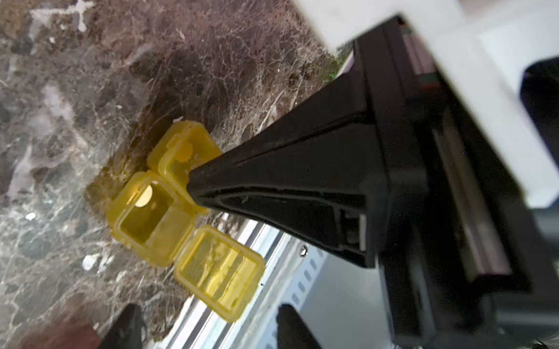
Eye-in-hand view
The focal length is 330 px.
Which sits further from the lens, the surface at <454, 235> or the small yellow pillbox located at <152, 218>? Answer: The small yellow pillbox located at <152, 218>
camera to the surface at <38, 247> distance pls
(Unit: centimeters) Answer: 12.0 centimeters
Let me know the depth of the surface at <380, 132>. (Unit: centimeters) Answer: 10.5 centimeters
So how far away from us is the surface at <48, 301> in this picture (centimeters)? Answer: 12.9 centimeters
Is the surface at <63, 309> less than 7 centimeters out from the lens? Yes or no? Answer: No
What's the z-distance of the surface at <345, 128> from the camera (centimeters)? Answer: 11.1 centimeters
